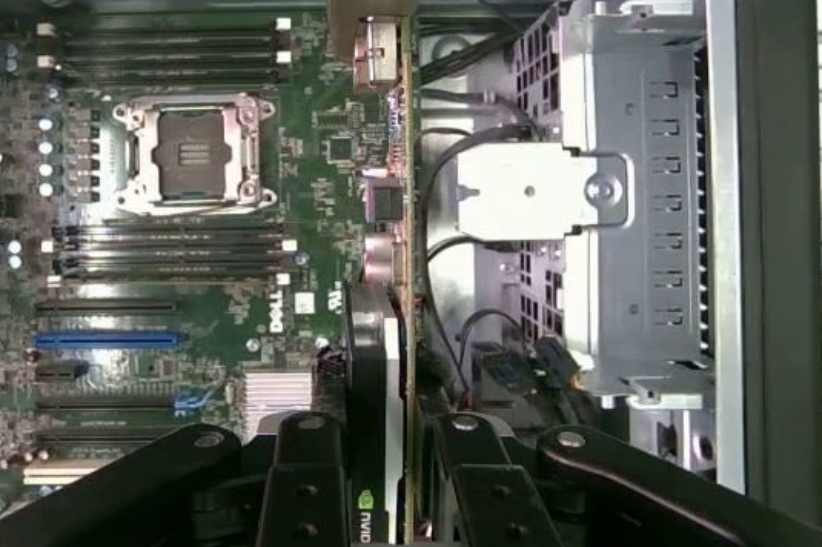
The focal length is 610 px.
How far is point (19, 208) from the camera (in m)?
0.384
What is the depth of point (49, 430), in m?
0.381
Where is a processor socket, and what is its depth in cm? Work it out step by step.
Position in the image: (192, 143)
Edges: (129, 155), (259, 153)
Apparent span = √((259 - 129)² + (155 - 153)²) = 130 px
Real span ≈ 8.3 cm
Depth = focal length · real span / apparent span = 610 · 8.3 / 130 = 38.9 cm
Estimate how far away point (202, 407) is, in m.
0.382
